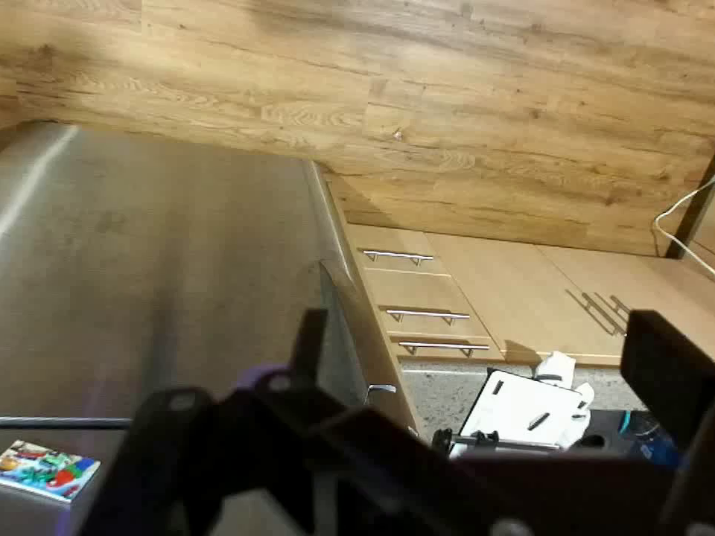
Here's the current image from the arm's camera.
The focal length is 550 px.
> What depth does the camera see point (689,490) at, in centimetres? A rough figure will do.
approx. 7 centimetres
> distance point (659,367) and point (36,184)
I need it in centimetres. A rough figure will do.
approx. 114 centimetres
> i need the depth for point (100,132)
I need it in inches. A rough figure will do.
approx. 54 inches
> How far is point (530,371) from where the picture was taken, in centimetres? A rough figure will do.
approx. 111 centimetres
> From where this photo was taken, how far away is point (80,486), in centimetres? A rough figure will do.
approx. 51 centimetres
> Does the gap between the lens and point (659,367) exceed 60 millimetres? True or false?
true
